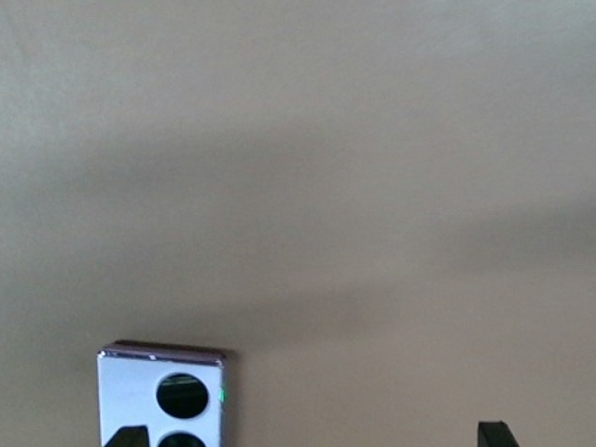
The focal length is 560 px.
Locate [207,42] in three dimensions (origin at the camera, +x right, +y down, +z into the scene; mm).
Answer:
(-46, -93, 291)

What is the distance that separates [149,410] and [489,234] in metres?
0.222

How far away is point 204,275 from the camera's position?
32.6 cm

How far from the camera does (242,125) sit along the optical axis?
11.84 inches

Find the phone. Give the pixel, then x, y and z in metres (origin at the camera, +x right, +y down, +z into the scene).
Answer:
[164,411], at (-0.078, 0.110, 0.331)

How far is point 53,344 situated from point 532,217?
291mm

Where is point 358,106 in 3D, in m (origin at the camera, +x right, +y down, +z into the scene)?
(0.032, -0.061, 0.292)

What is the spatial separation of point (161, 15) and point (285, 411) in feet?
0.783

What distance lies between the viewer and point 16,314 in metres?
0.343

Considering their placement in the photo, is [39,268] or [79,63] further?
[39,268]

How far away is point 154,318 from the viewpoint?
0.336m

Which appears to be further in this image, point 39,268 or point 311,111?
point 39,268

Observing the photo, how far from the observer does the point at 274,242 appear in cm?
31.7

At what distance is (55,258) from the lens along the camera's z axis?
0.331 m

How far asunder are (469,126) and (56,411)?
30.4 cm

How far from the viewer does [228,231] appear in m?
0.317

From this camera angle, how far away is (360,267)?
12.42 inches

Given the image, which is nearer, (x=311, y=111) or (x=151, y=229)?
(x=311, y=111)
